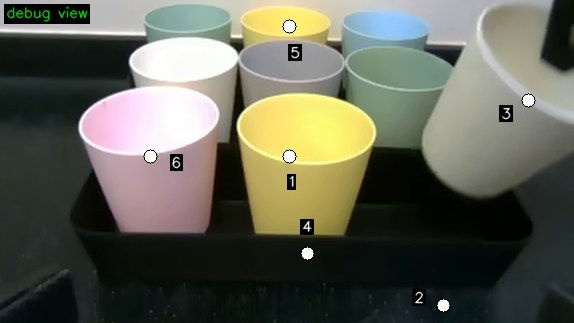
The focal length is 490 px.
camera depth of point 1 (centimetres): 30.9
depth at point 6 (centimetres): 24.1
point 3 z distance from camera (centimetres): 19.6
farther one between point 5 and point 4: point 5
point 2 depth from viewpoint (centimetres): 27.4
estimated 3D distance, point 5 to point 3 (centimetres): 27.1
